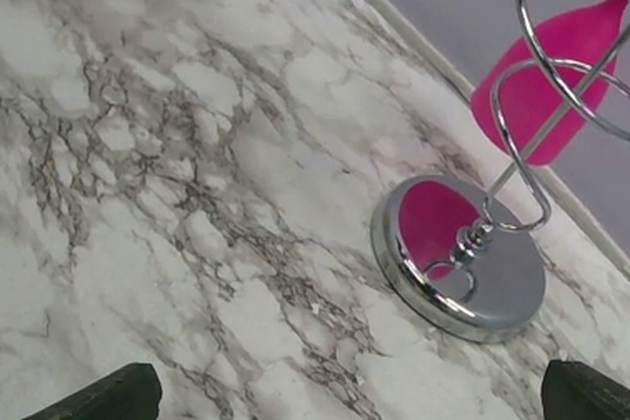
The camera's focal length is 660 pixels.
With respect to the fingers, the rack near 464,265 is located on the right.
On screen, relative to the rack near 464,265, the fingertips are lower.
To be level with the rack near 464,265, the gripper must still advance 9.4 in.
